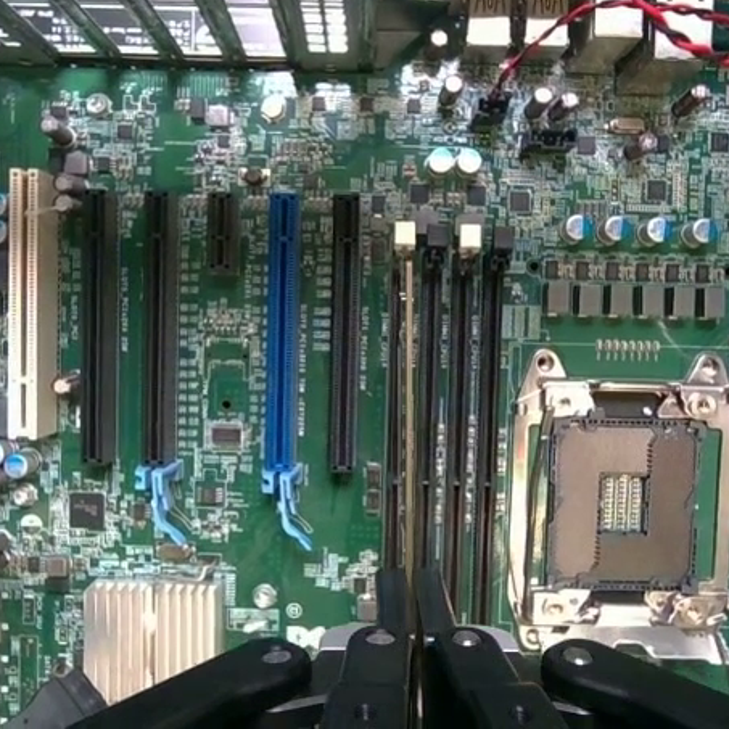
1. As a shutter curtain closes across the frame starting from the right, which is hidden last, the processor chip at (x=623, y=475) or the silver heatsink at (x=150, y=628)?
the silver heatsink
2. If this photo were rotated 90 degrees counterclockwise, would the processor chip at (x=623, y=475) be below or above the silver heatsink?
above
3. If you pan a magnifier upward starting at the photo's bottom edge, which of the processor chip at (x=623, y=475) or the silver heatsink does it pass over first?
the silver heatsink
